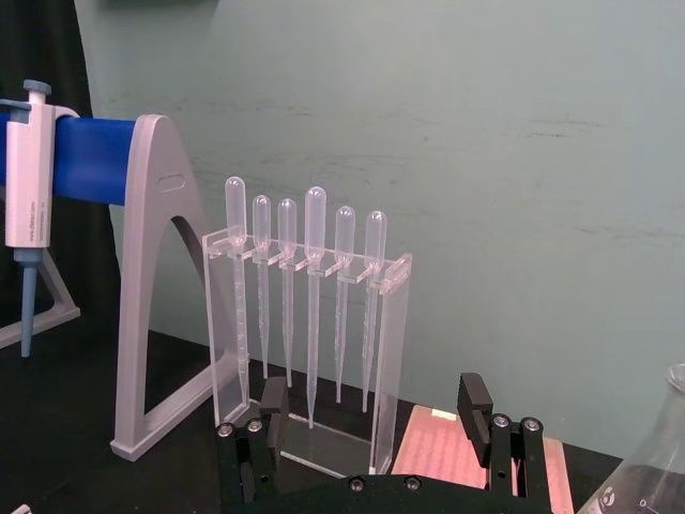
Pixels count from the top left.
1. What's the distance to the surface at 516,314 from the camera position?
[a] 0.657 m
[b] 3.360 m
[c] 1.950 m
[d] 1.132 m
a
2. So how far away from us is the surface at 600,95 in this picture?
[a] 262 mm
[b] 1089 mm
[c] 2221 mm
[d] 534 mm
d
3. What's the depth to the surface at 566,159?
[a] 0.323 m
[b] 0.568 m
b
